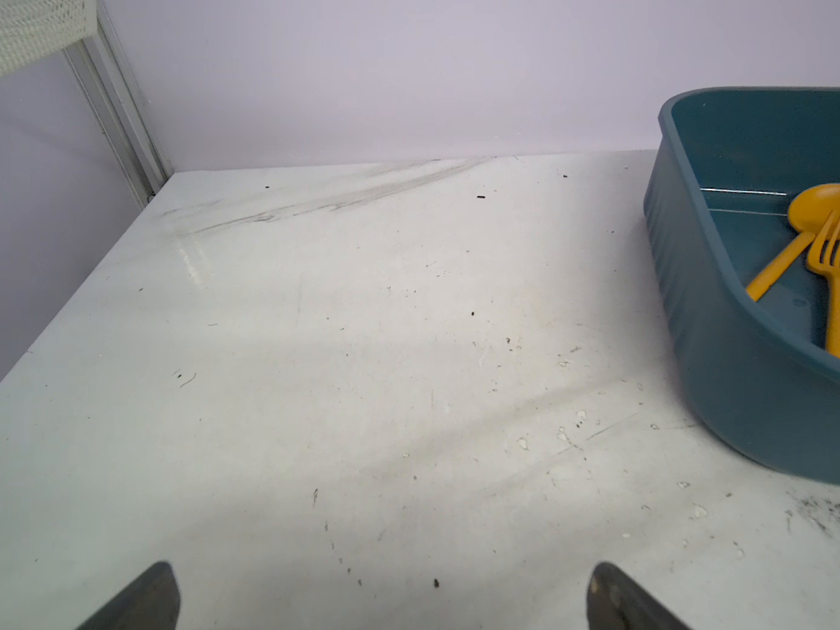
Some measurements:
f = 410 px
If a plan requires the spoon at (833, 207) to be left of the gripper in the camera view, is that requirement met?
no

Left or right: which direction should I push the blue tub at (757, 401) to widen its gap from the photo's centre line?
right

